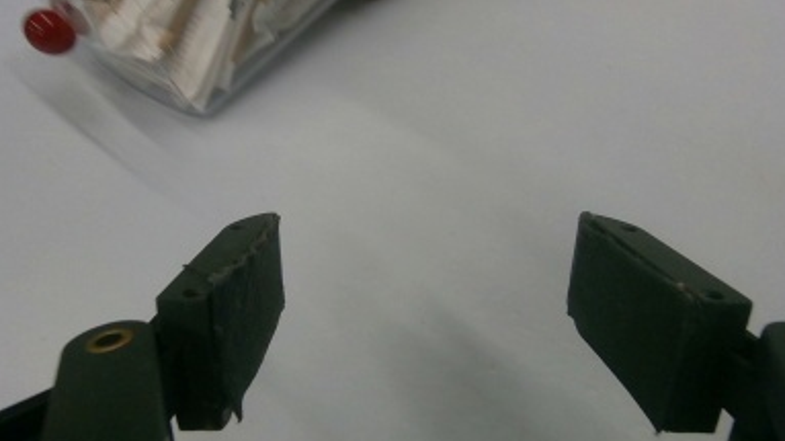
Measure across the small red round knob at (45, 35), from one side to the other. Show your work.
Physical size ≈ 1.5 cm
Opposite edges: (34, 47), (62, 19)
Size in pixels = √((62 − 34)² + (47 − 19)²) = 40 px
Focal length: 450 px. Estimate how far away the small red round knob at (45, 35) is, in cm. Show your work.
Distance = focal length × physical size / size in pixels = 450 × 1.5 / 40 = 16.9 cm
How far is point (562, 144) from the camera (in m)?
0.180
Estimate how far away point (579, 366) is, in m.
0.132
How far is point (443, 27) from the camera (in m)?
0.225
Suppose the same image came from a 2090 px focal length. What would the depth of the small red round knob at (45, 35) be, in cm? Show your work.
Distance = focal length × physical size / size in pixels = 2090 × 1.5 / 40 = 78.4 cm
